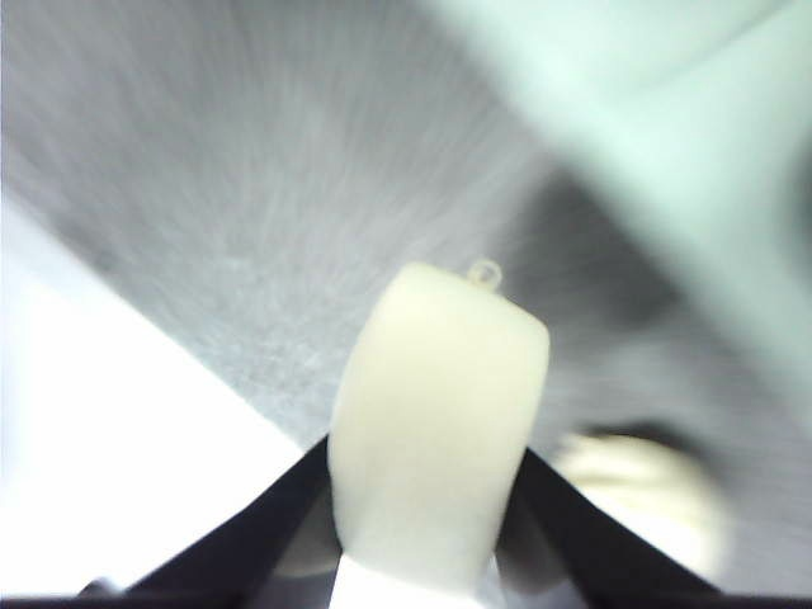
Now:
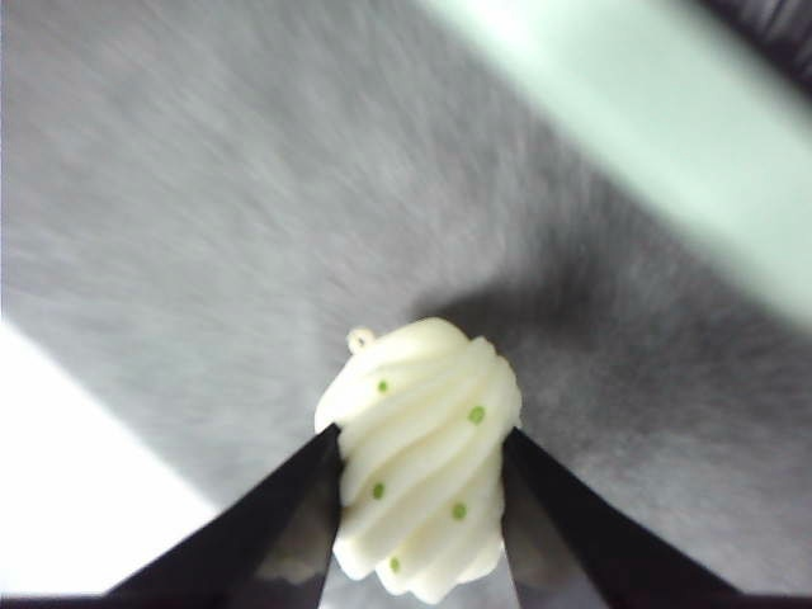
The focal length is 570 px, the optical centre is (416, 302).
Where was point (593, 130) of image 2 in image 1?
[758, 331]
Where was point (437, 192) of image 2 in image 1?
[628, 356]
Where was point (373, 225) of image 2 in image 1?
[573, 372]
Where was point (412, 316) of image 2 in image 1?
[594, 435]
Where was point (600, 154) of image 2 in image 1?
[761, 347]
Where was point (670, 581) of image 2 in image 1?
on the gripper
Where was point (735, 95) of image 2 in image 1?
out of view
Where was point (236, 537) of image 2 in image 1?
on the gripper
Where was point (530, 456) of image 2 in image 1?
on the gripper
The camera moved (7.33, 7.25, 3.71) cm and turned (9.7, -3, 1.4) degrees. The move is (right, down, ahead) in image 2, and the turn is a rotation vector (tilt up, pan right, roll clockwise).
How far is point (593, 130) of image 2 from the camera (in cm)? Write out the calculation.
Match in image 1: (758, 331)
Lens distortion: small
With the camera's turn undone = (758, 331) rotated by (-9.7, 3, -1.4) degrees = (810, 423)
Shift in y = 423 - 130 = 293 px
Pixels from centre = 423 - 302 = 121 px
Depth = (focal length × move down - pixels from centre × move ahead) / shift = (570 × 7.25 - 121 × 3.71) / 293 = (4132.5 - 448.91) / 293 = 3683.59 / 293 = 12.6 cm
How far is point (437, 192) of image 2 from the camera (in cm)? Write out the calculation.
Match in image 1: (628, 356)
Lens distortion: small
With the camera's turn undone = (628, 356) rotated by (-9.7, 3, -1.4) degrees = (672, 452)
Shift in y = 452 - 192 = 260 px
Pixels from centre = 452 - 302 = 150 px
Depth = (focal length × move down - pixels from centre × move ahead) / shift = (570 × 7.25 - 150 × 3.71) / 260 = (4132.5 - 556.5) / 260 = 3576 / 260 = 13.8 cm
